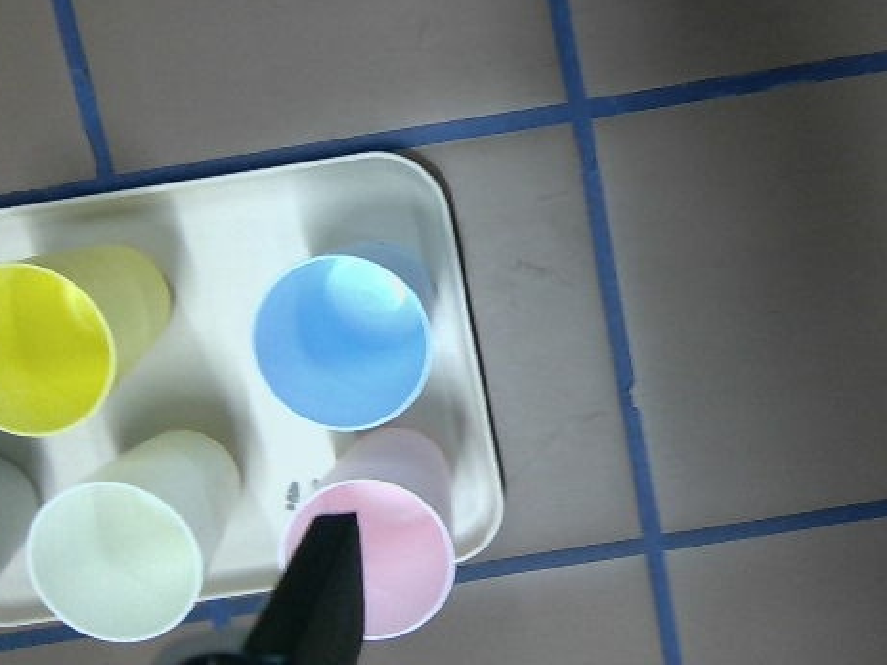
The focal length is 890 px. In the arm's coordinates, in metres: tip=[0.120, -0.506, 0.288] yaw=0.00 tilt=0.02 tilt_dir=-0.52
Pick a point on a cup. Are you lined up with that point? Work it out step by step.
Cup: pixel (121, 545)
Spot straight below the gripper: (576, 250)
Offset right in the image ≈ -0.213 m
Offset up in the image ≈ -0.119 m
Image right, in the arm's axes = (cos(yaw), sin(yaw)) = (cos(0.00), sin(0.00)) = (1.000, 0.000)
Image up, in the arm's axes = (-sin(yaw), cos(yaw)) = (0.000, 1.000)
Move = offset right * image right + offset up * image up = -0.213 * (1.000, 0.000) + (-0.119) * (0.000, 1.000) = (-0.213, -0.119) m
Target = tip + move = (0.120, -0.506) + (-0.213, -0.119) = (-0.093, -0.625) m
Distance to move = sqrt((-0.213)^2 + (-0.119)^2) = 0.244 m
Lined up (within 0.02 m)? 0.244 >= 0.02, so no
